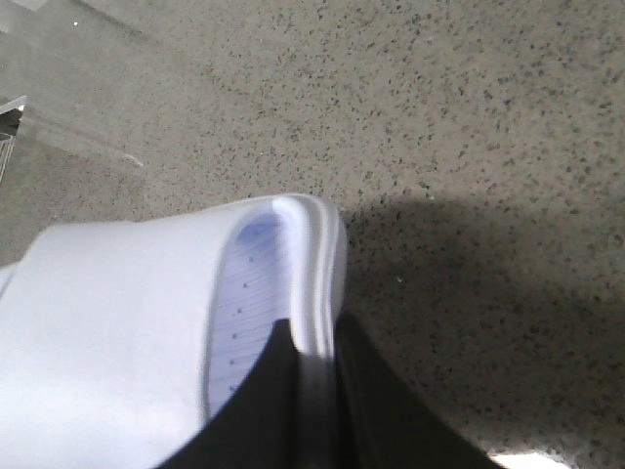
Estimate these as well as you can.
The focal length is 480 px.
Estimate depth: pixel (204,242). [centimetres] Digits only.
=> 16.4
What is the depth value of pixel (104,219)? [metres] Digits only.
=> 0.450
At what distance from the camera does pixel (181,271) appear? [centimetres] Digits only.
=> 16.3
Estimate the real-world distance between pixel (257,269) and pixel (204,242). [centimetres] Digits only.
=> 2.2
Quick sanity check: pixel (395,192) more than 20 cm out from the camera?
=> yes
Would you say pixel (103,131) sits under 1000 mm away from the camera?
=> yes
